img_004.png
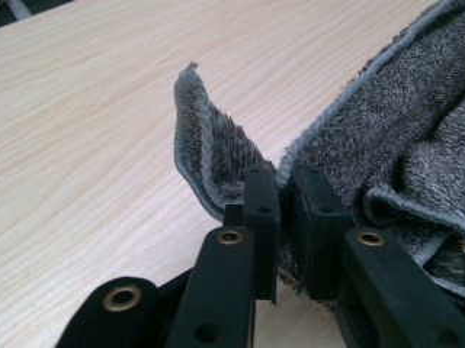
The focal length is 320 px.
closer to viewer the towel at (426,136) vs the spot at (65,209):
the towel at (426,136)
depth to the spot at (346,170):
15 centimetres
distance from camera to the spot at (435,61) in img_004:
17 centimetres
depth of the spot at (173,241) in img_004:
20 centimetres
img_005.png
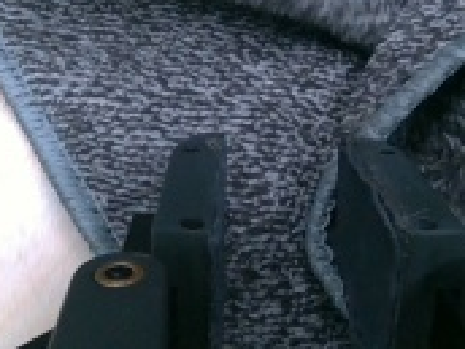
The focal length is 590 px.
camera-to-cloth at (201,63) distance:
11 centimetres
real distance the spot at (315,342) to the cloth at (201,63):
5 centimetres
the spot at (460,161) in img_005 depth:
10 centimetres
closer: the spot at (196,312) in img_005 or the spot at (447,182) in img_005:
the spot at (196,312) in img_005
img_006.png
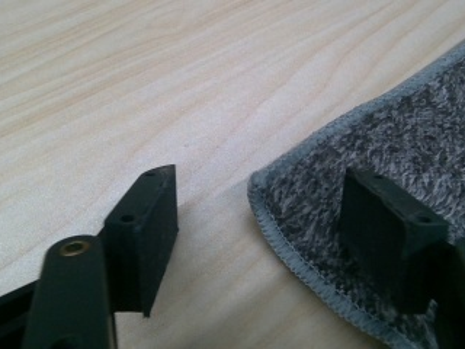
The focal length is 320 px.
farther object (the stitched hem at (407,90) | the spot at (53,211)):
the stitched hem at (407,90)
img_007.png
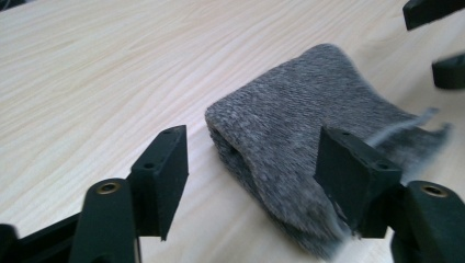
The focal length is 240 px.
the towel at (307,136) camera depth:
17 centimetres
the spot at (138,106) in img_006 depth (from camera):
13 centimetres
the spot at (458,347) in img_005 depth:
7 centimetres
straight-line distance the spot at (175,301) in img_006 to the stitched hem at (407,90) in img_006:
13 centimetres
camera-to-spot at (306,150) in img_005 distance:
10 centimetres
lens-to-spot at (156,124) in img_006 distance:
13 centimetres
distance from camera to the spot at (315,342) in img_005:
9 centimetres
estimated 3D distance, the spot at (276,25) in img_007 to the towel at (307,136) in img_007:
18 centimetres
